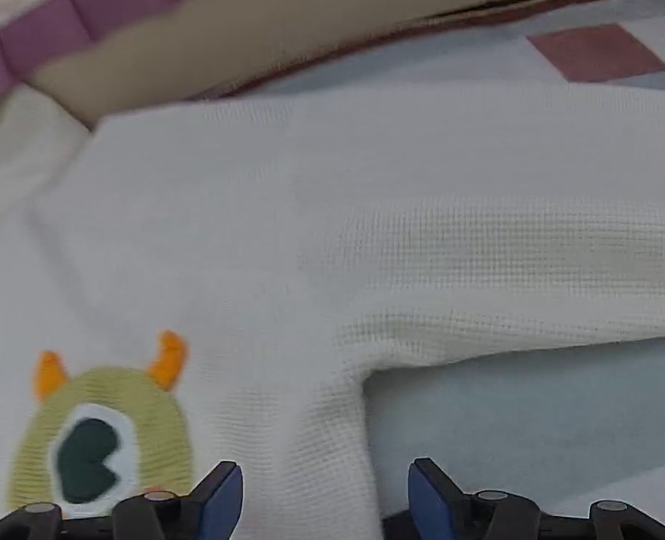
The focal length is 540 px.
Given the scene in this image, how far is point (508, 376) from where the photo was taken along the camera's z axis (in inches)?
6.83

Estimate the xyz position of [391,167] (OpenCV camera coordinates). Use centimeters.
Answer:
(2.7, -4.8, 25.0)

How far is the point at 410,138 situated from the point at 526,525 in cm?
21.3

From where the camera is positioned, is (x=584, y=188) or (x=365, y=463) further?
(x=584, y=188)

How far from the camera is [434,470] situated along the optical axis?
0.117 meters

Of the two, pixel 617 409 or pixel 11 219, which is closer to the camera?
pixel 617 409

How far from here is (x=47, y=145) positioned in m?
0.337

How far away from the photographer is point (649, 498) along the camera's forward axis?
13.3cm

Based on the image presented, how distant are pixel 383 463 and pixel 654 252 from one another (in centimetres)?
12.2

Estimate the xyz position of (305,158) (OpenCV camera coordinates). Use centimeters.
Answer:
(-1.3, -5.5, 26.4)

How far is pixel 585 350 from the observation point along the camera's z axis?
170 millimetres

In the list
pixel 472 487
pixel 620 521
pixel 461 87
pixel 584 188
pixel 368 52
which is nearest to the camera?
pixel 620 521

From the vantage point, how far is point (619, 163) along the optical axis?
0.219 meters

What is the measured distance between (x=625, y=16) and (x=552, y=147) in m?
0.163

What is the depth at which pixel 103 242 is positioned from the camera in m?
0.256

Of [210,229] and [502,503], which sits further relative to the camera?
[210,229]

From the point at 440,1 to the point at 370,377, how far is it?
10.94 inches

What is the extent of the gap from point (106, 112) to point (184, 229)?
17.8 centimetres

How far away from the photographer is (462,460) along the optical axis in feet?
0.526

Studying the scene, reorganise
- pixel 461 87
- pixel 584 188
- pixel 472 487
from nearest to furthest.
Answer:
pixel 472 487
pixel 584 188
pixel 461 87

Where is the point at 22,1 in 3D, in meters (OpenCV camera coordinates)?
(-0.198, -0.185, 0.283)

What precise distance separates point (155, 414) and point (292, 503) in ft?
0.227

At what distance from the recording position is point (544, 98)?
262mm
